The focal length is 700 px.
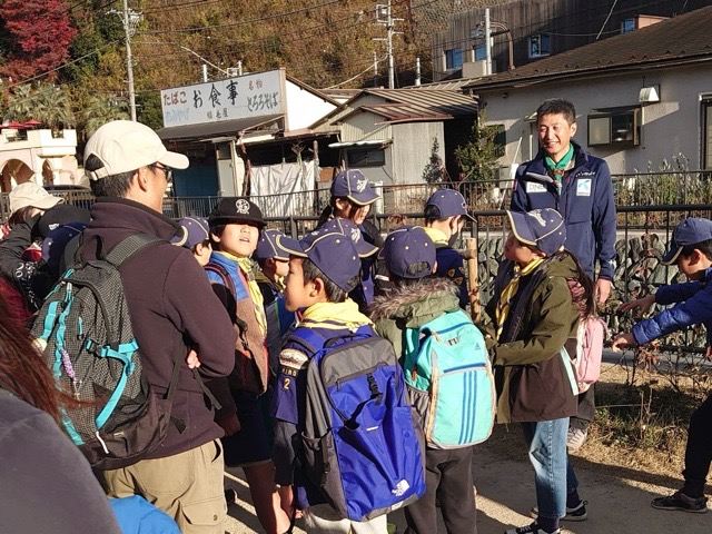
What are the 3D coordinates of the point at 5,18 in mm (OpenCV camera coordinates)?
(-21240, -15047, 42500)

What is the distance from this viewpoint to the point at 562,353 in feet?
10.4

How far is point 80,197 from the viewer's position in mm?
15742

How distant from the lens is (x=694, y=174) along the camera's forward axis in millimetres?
13688

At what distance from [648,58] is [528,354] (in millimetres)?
15728

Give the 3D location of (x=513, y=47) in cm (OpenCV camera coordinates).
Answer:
(843, -1177, 3762)

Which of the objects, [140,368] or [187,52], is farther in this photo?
[187,52]

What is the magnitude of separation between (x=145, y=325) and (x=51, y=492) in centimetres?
133

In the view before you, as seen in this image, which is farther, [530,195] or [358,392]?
[530,195]

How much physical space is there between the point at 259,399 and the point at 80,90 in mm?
44203

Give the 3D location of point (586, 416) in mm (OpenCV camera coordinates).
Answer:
(1229, 797, 3740)

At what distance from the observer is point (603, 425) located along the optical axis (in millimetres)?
4715

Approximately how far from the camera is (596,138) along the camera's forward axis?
1805 centimetres

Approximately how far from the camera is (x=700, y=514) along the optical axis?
3.64 meters

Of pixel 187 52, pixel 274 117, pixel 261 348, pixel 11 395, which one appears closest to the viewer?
pixel 11 395

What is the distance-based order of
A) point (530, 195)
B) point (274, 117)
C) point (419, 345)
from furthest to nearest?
point (274, 117), point (530, 195), point (419, 345)

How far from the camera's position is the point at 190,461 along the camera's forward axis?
94.0 inches

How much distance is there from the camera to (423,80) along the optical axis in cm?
4575

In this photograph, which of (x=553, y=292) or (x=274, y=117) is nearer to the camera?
(x=553, y=292)

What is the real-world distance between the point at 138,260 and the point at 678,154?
17.0 m

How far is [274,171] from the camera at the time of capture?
2498 cm

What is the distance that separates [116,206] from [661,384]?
14.3ft

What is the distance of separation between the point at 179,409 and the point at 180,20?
53743 millimetres
